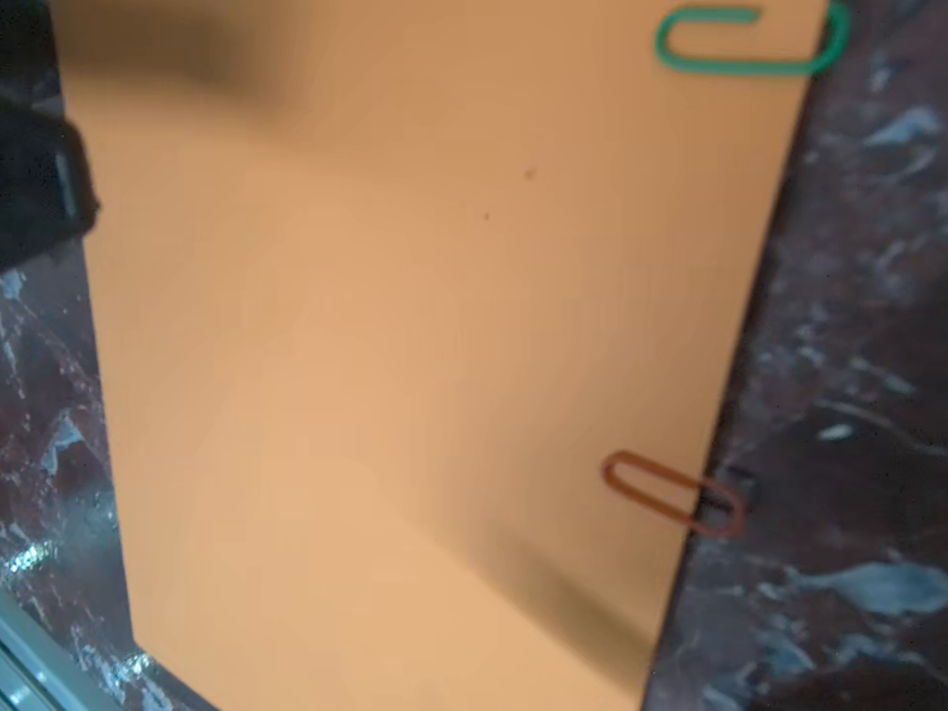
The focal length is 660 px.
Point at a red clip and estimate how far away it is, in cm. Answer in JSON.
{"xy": [623, 455], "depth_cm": 10.2}
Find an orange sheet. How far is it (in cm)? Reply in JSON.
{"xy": [421, 254], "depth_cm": 11.2}
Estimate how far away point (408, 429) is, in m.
0.123
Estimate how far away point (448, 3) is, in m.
0.097
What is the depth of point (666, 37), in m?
0.084
